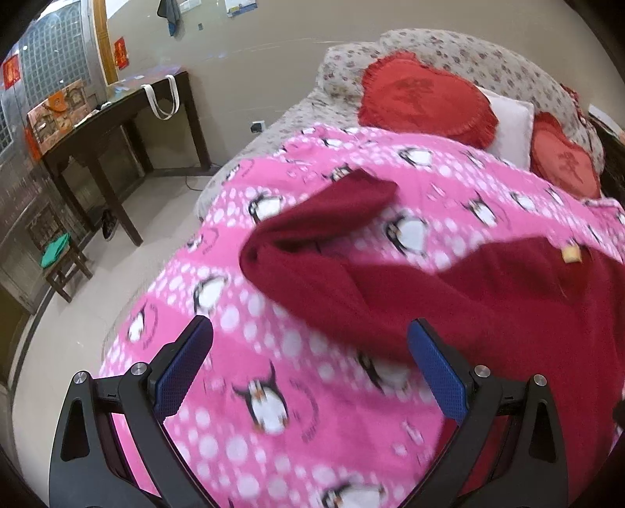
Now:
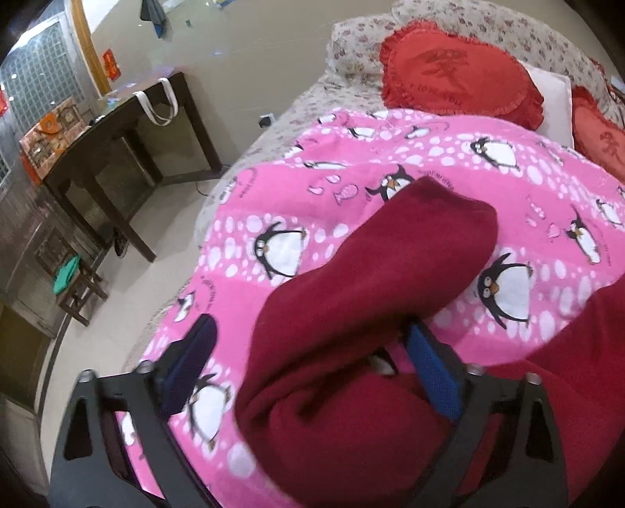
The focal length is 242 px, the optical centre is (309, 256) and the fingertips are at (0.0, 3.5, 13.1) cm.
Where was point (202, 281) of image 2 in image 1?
[209, 229]
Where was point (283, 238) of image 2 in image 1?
[268, 202]
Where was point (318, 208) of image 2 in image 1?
[292, 184]
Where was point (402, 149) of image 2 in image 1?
[354, 154]
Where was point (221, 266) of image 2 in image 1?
[223, 220]
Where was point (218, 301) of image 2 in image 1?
[220, 240]
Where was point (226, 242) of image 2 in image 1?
[228, 205]
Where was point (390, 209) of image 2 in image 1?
[334, 185]
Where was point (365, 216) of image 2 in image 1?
[319, 189]
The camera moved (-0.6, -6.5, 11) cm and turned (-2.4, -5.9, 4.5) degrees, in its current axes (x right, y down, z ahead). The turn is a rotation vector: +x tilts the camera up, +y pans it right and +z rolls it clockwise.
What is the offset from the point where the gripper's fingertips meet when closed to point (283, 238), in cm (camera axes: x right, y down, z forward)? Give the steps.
Same point in image 1: (268, 202)
Lens distortion: small
Corrected for the turn = (268, 202) rotated by (2.4, 5.9, -4.5) degrees = (289, 194)
Shift in y = 194 - 238 = -44 px
Pixels from centre = 194 - 256 = -62 px
Depth = (focal length * move down - pixels from centre * move ahead) / shift = (242 * (-6.5) - (-62) * 11) / (-44) = (-1573 - (-682)) / (-44) = -891 / (-44) = 20.2 cm
Right of the camera = (x - centre x) * depth / focal length = (283 - 309) * 20.2 / 242 = -2.2 cm
Down from the camera = (y - centre y) * depth / focal length = (238 - 256) * 20.2 / 242 = -1.5 cm
Offset = (right, down, depth) - fingertips = (-2.2, -1.5, 20.2) - (0.0, 3.5, 13.1) = (-2.2, -5.0, 7.1) cm
Between the fingers? no
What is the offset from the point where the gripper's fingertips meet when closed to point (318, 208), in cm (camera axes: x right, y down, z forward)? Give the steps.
Same point in image 1: (292, 184)
Lens distortion: small
Corrected for the turn = (292, 184) rotated by (2.4, 5.9, -4.5) degrees = (311, 174)
Shift in y = 174 - 208 = -34 px
Pixels from centre = 174 - 256 = -82 px
Depth = (focal length * move down - pixels from centre * move ahead) / shift = (242 * (-6.5) - (-82) * 11) / (-34) = (-1573 - (-902)) / (-34) = -671 / (-34) = 19.7 cm
Right of the camera = (x - centre x) * depth / focal length = (318 - 309) * 19.7 / 242 = 0.7 cm
Down from the camera = (y - centre y) * depth / focal length = (208 - 256) * 19.7 / 242 = -3.9 cm
Offset = (right, down, depth) - fingertips = (0.7, -3.9, 19.7) - (0.0, 3.5, 13.1) = (0.7, -7.4, 6.6) cm
Between the fingers? no
